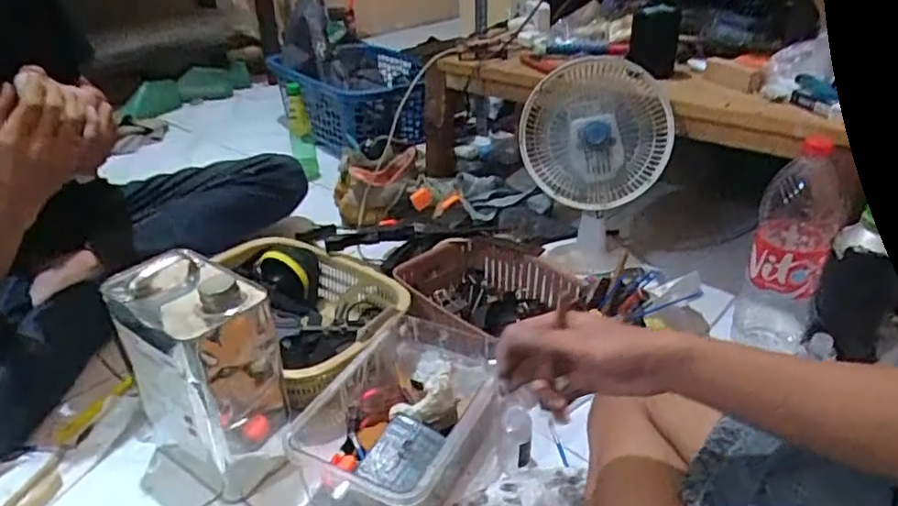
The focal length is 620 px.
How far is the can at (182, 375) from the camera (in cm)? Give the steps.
Opposite edges: (176, 248), (253, 460)
True size ≈ 25.7 cm
Size in the image = sqrt((253 - 176)^2 + (460 - 248)^2) = 226 px
Distance from the camera = focal length * true size / size in the image = 620 * 25.7 / 226 = 70.5 cm
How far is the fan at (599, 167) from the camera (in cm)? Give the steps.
Opposite edges: (595, 55), (595, 274)
True size ≈ 35.2 cm
Size in the image = 274 - 55 = 219 px
Distance from the camera = focal length * true size / size in the image = 620 * 35.2 / 219 = 99.7 cm
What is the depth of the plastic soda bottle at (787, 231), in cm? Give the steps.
Opposite edges: (820, 134), (766, 349)
True size ≈ 28.6 cm
Size in the image = sqrt((820 - 766)^2 + (349 - 134)^2) = 222 px
Distance from the camera = focal length * true size / size in the image = 620 * 28.6 / 222 = 79.9 cm
